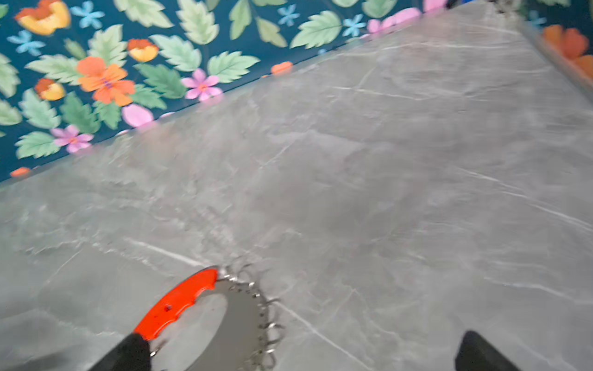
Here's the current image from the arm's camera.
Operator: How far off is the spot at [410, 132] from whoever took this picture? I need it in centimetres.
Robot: 35.3
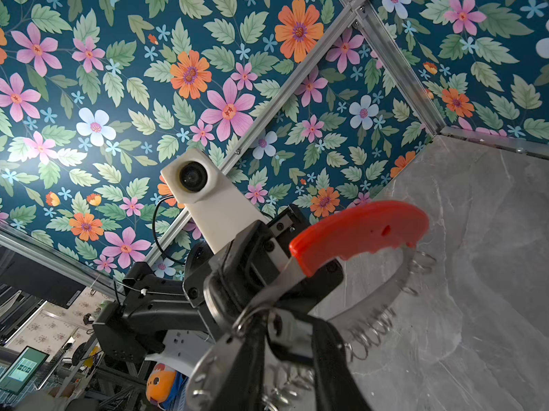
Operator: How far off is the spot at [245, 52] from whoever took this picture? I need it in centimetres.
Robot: 56.4
